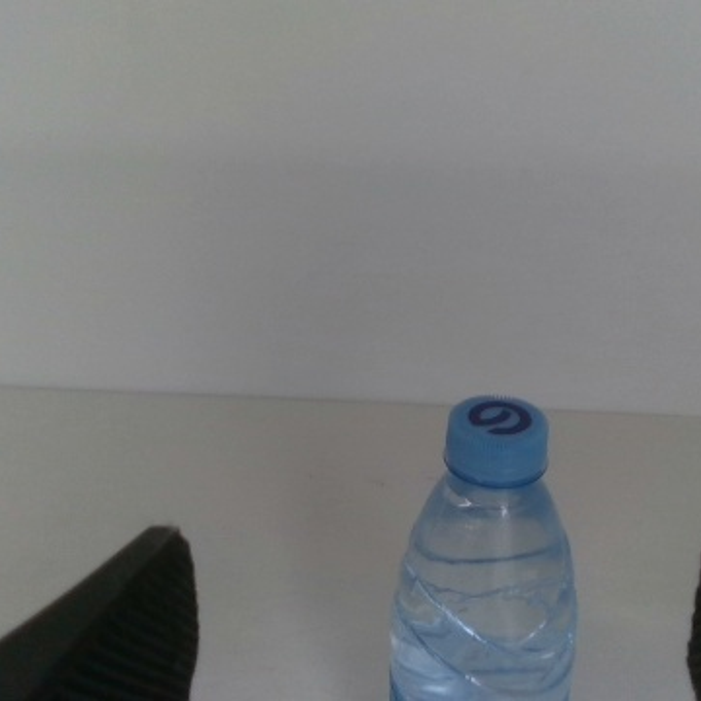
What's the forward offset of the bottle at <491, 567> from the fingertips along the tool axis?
12.5 cm
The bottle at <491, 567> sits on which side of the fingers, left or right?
right
